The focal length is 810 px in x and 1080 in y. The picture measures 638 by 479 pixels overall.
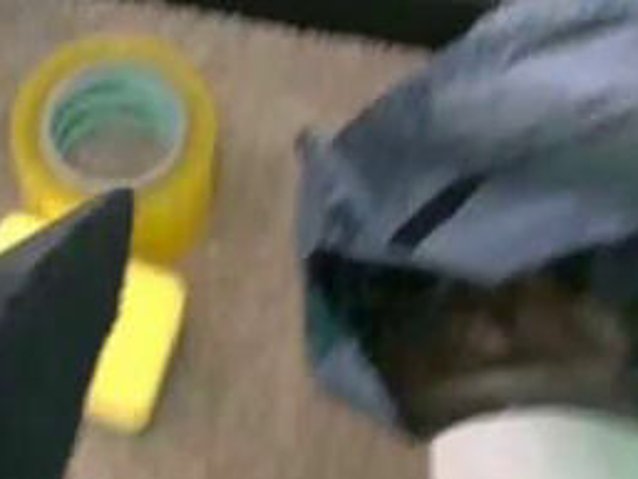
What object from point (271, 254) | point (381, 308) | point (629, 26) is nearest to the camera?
point (629, 26)

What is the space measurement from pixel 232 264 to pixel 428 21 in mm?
218

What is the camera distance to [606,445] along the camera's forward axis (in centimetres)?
27.7

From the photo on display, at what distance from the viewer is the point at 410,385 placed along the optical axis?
20.5 cm

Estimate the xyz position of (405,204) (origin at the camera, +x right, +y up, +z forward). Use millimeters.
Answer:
(21, 6, 188)

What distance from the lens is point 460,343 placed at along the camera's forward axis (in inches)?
7.72

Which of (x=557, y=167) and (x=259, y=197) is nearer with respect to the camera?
(x=557, y=167)

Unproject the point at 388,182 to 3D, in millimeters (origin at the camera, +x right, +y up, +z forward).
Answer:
(17, 10, 190)

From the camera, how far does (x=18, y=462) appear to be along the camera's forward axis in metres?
0.094

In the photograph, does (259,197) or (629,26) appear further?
(259,197)

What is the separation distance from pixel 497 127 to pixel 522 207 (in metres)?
0.014

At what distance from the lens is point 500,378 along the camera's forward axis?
0.643ft

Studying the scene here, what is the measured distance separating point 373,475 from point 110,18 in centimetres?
32.5

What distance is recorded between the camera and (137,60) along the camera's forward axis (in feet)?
1.746

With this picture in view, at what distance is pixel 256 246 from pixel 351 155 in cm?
33.7

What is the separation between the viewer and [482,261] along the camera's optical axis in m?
0.178

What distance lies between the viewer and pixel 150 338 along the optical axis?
454mm

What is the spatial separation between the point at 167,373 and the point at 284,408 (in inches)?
2.74

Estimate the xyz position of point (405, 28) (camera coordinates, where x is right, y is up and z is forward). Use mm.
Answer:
(69, 122, 616)

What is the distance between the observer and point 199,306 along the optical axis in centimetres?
50.1

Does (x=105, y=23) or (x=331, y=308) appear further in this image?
(x=105, y=23)

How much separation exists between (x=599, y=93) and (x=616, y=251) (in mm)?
28

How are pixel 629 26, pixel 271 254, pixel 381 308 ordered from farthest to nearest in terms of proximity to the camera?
pixel 271 254 > pixel 381 308 > pixel 629 26
